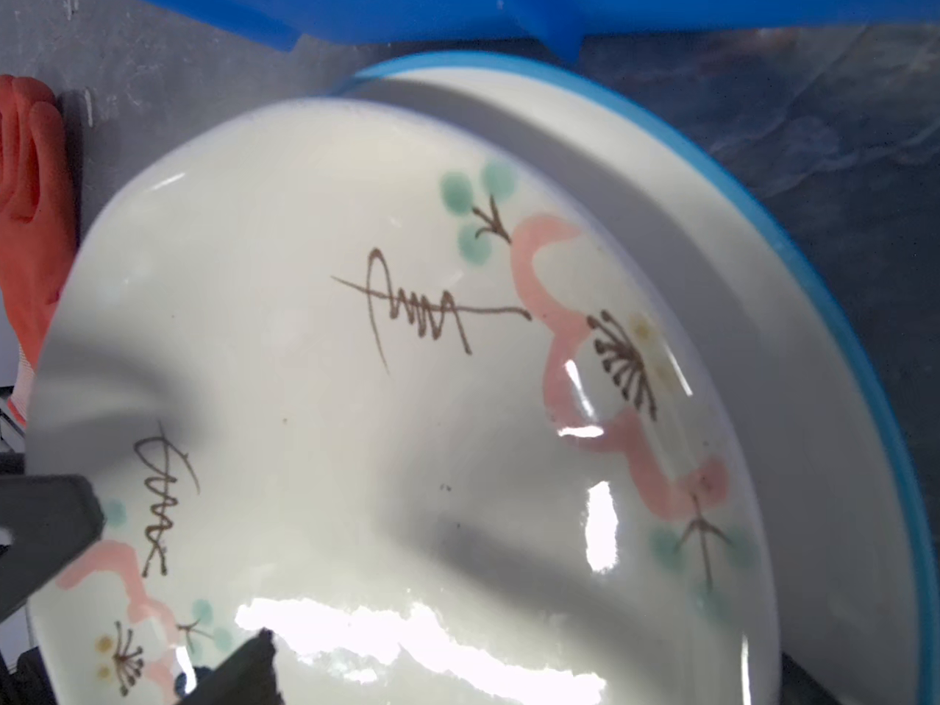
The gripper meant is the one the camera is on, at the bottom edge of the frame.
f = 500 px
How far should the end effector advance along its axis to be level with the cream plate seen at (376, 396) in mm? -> Approximately 44 mm.
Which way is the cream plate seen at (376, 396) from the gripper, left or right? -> Left.
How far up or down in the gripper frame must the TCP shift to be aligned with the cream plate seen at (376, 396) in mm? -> 31 mm up.
